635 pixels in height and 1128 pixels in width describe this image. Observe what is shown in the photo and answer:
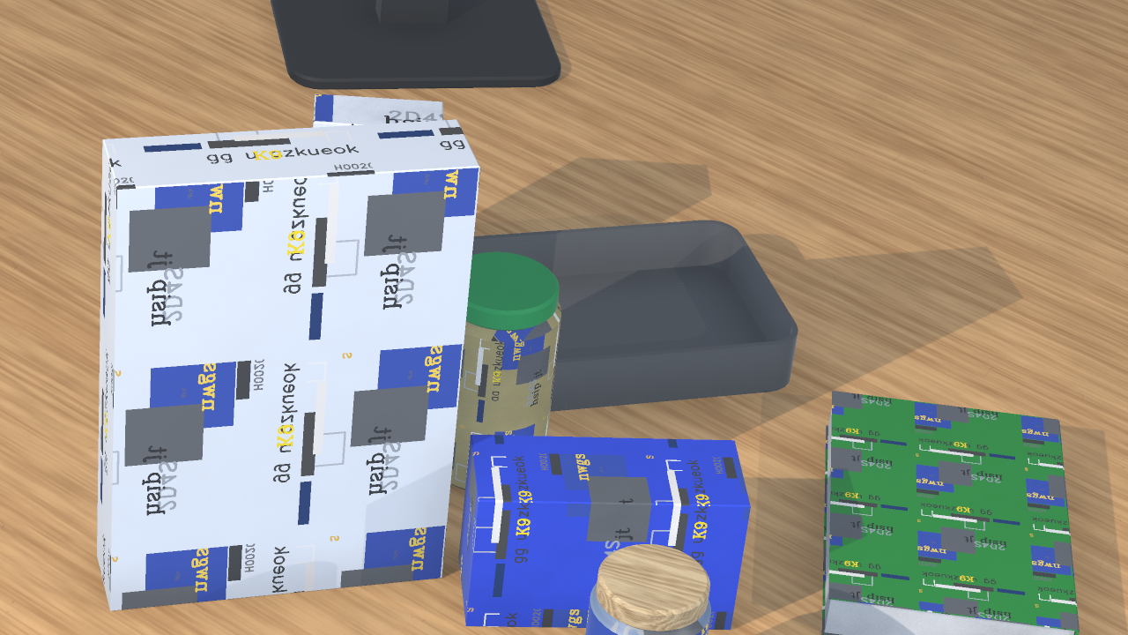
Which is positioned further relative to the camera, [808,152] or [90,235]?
[808,152]

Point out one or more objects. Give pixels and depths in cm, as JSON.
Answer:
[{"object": "box", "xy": [589, 513], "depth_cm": 177.9}]

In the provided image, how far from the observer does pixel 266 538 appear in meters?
1.799

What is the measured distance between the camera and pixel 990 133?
2397 millimetres

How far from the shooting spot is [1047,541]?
189.7 cm

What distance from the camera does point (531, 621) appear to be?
1821mm

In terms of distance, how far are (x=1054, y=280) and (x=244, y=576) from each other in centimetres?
71.4

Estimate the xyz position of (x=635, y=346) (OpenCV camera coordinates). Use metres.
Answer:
(0.050, 0.020, 2.087)

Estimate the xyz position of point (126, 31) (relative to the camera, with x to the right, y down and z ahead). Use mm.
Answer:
(-350, -229, 2400)

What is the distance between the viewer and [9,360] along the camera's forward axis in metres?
2.005

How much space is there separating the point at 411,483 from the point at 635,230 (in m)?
0.405

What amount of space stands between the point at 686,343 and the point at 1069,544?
1.087ft

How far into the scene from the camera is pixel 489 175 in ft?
7.438

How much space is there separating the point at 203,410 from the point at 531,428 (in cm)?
25.8

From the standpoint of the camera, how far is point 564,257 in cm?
214.4

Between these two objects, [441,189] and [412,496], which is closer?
[441,189]

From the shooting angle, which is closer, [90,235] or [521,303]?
[521,303]

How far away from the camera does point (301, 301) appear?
5.611ft
